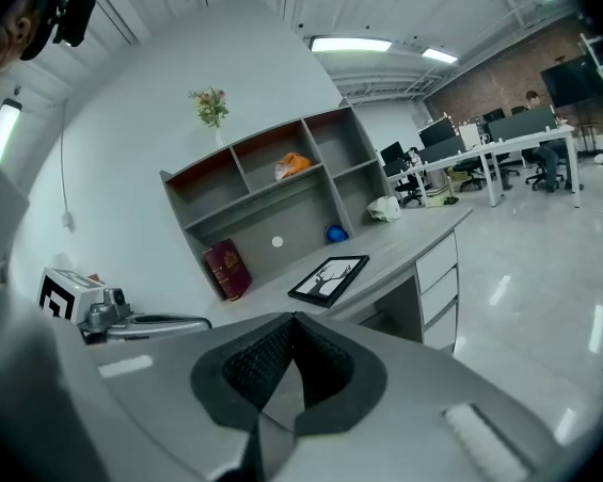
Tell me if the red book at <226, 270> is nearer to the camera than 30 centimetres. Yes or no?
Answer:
no
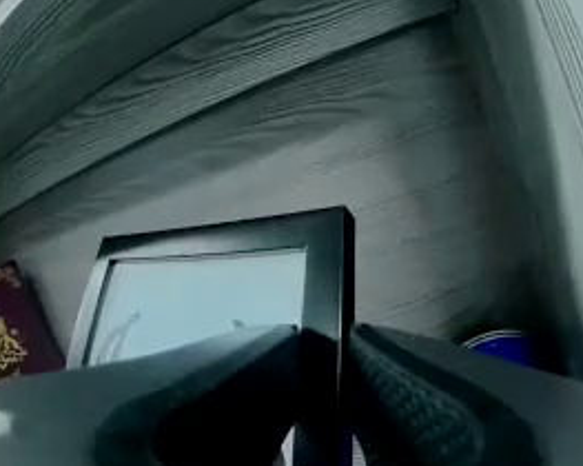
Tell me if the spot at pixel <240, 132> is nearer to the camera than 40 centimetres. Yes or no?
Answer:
yes
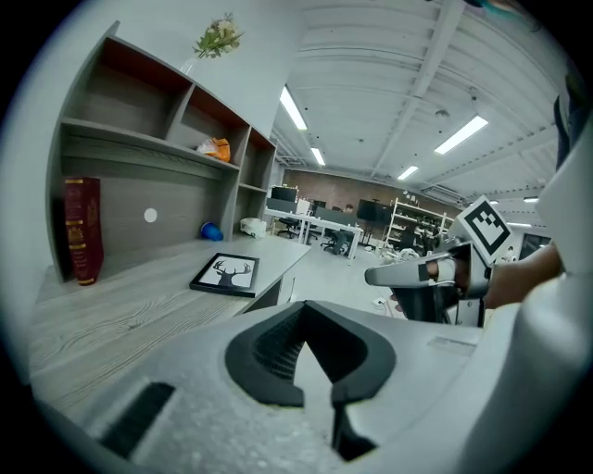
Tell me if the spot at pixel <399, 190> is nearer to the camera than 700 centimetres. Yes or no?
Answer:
yes
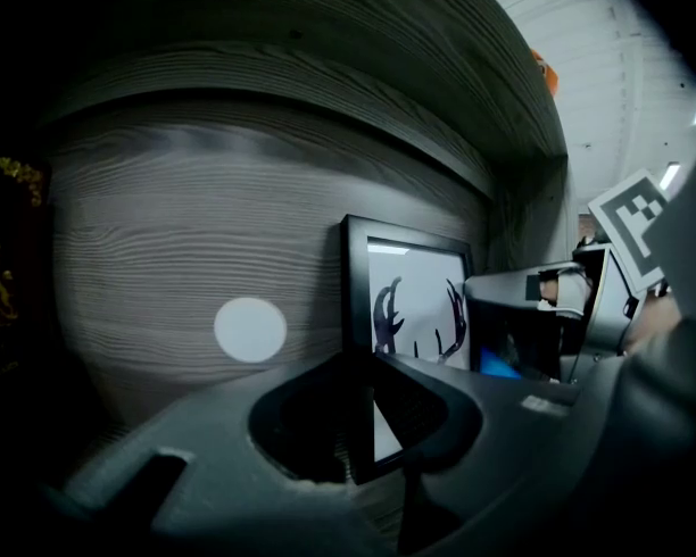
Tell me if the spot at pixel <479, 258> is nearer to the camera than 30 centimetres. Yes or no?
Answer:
yes
